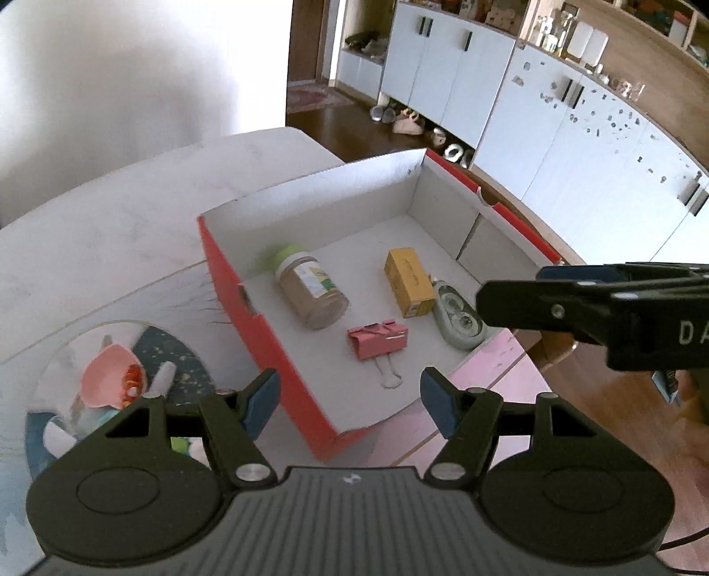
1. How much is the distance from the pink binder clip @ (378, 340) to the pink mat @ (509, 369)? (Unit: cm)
15.8 centimetres
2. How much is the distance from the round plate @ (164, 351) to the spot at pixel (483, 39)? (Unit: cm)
211.0 centimetres
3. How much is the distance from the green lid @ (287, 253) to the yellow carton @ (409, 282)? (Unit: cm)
12.6 centimetres
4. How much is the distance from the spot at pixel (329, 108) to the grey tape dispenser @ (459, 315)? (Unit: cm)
252.8 centimetres
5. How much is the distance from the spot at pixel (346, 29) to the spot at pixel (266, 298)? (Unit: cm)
296.3 centimetres
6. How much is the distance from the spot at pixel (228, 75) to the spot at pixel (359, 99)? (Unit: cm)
183.0 centimetres
